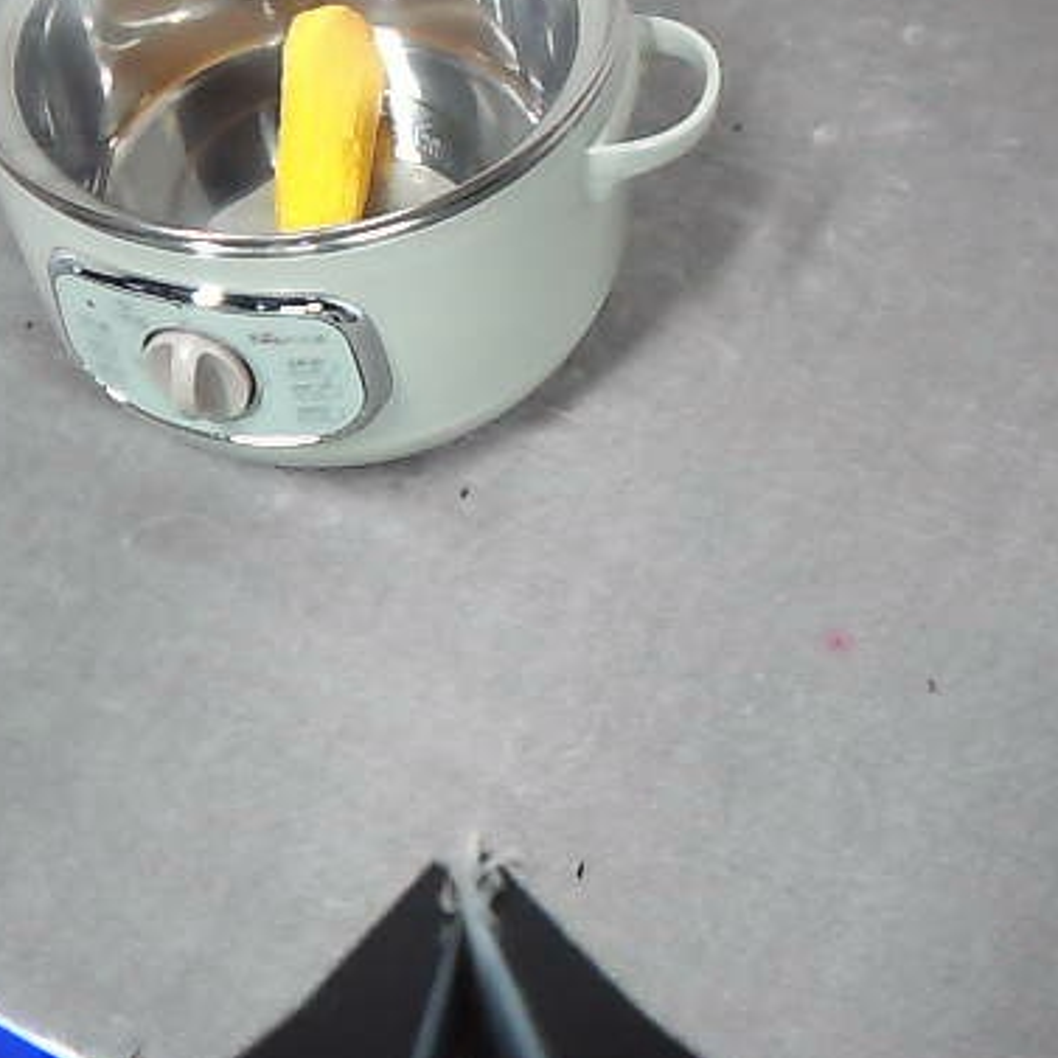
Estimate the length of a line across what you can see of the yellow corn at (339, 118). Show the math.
Actual size ≈ 3.8 cm
Endpoints: (282, 115), (377, 121)
Apparent size = sqrt((377 - 282)^2 + (121 - 115)^2) = 95 px
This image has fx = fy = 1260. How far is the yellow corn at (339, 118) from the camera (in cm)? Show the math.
Depth = focal length * actual size / apparent size = 1260 * 3.8 / 95 = 50.4 cm
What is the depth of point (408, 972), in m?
0.102
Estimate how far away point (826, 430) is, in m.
0.517
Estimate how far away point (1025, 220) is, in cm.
56.1
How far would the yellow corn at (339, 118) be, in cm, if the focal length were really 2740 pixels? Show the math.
Depth = focal length * actual size / apparent size = 2740 * 3.8 / 95 = 109.6 cm
